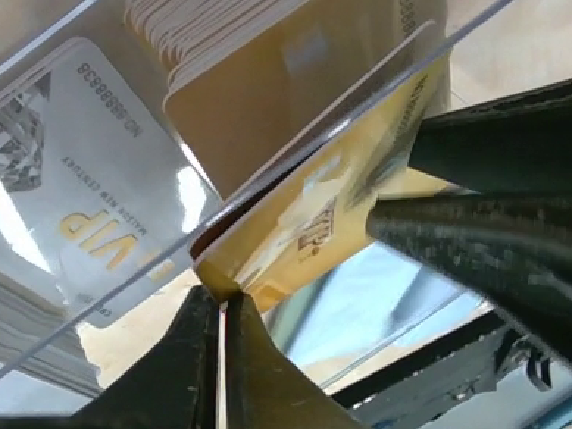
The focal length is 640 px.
the surface at x=509, y=100 depth from viewpoint (millimeters) = 133
true distance the surface at x=0, y=27 to the surface at x=124, y=105 (millimeters) = 29
range offset the surface at x=413, y=309 behind the surface at x=113, y=66 (millimeters) = 188
